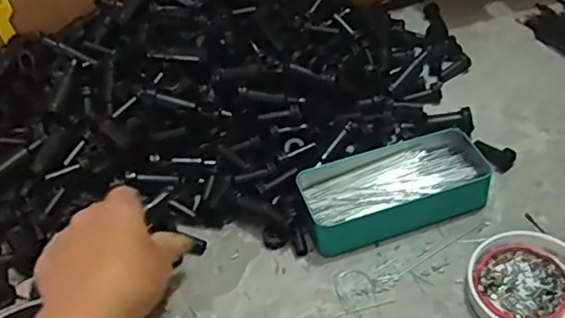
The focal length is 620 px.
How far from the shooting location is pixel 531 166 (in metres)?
0.546

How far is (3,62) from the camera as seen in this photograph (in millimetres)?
656

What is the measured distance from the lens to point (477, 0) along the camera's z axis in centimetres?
79.0

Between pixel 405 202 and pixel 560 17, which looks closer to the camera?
pixel 405 202

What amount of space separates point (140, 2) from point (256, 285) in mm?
328

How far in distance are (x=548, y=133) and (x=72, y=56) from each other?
0.466m

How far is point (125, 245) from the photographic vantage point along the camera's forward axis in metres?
0.387

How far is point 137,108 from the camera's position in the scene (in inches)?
23.16

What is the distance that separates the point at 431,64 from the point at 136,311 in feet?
1.424

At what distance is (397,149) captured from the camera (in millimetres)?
540

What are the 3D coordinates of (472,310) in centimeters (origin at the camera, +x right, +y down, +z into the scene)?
(13.8, 11.0, 44.3)

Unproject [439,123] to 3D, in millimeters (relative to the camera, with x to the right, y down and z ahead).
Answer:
(147, -33, 571)

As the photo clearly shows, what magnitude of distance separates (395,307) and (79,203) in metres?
0.278

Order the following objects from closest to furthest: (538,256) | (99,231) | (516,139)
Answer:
(99,231), (538,256), (516,139)

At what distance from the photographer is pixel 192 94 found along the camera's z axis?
594 millimetres

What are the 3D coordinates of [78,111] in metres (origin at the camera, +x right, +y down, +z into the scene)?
(-0.190, -0.044, 0.596)

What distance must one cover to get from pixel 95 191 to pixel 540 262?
366 millimetres

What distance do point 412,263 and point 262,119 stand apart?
7.50 inches

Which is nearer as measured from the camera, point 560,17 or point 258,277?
point 258,277

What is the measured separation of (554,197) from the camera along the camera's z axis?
0.519m

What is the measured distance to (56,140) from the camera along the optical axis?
559mm

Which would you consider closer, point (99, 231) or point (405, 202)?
point (99, 231)

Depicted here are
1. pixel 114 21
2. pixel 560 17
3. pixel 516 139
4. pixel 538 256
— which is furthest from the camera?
pixel 560 17
